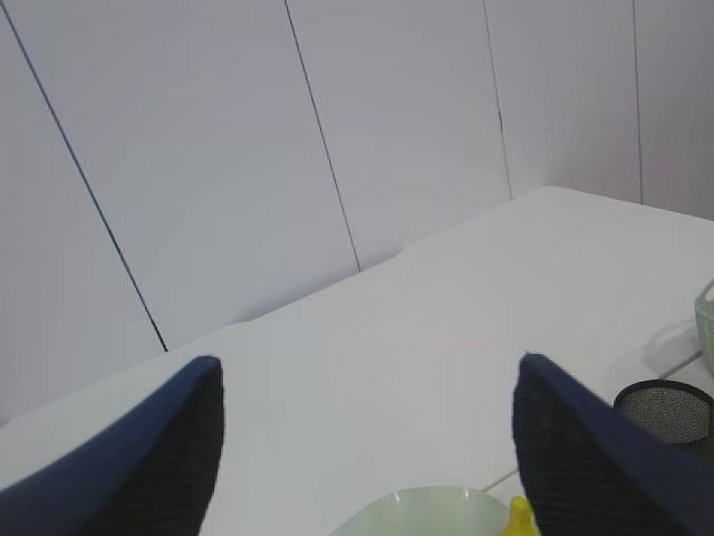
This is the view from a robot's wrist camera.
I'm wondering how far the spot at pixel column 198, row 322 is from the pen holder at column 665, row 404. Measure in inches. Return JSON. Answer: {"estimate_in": 29.8}
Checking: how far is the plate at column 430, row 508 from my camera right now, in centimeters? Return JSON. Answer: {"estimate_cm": 51.5}
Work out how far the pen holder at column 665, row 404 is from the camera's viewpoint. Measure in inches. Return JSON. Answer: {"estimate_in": 20.3}
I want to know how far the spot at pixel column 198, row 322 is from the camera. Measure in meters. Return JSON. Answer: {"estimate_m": 1.004}
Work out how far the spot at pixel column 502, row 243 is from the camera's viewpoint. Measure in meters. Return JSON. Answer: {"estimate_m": 1.072}
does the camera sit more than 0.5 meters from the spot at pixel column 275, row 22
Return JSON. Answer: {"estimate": true}
